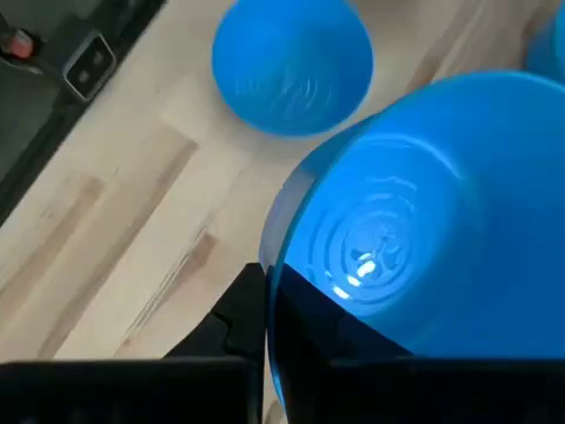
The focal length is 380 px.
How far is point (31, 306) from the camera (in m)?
0.298
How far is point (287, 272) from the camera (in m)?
0.096
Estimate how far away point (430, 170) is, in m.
0.140
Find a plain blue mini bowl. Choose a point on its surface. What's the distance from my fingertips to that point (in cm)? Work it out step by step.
Where the fingertips would meet: at (270, 279), depth ≈ 10.9 cm
Plain blue mini bowl: at (292, 47), depth ≈ 32.2 cm
Ahead = object depth − fingertip depth = 32.2 − 10.9 = 21.3 cm
Right of the fingertips ≈ 4.0 cm
Down from the fingertips ≈ -16.0 cm
Distance = √(ahead² + right² + down²) = √(21.3² + 4.0² + (-16.0)²) = 26.9 cm
